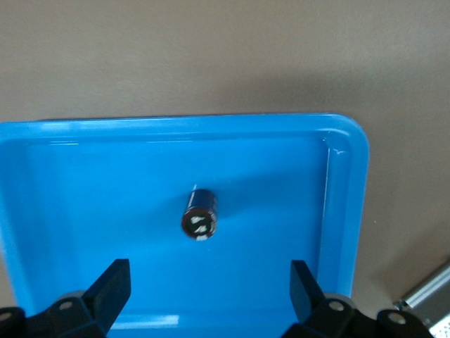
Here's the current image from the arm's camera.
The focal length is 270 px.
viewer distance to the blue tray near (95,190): 27 cm.
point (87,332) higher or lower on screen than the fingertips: Lower.
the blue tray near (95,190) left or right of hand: Left.
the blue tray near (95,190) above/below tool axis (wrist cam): Up 4 cm.
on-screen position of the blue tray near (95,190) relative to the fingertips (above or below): Above.
